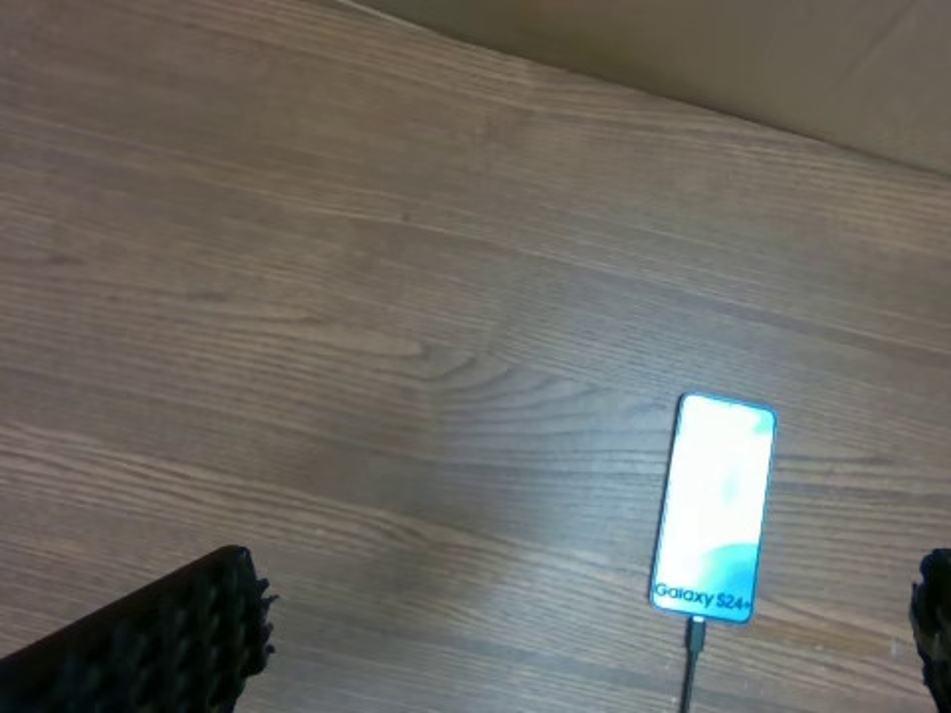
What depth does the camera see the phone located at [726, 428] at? 486 millimeters
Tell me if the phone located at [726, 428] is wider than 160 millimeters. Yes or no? No
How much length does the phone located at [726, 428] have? 158 millimeters
